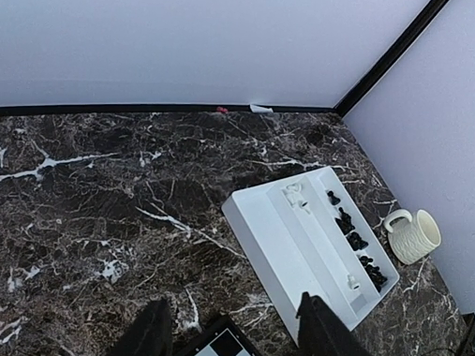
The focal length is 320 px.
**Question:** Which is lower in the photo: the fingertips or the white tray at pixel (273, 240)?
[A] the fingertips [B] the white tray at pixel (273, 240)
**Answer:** A

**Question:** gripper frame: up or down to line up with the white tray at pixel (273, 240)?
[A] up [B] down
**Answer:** B

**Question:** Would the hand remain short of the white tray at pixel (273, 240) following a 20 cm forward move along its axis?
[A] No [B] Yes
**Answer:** B

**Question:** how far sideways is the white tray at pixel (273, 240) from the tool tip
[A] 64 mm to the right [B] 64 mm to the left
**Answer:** A

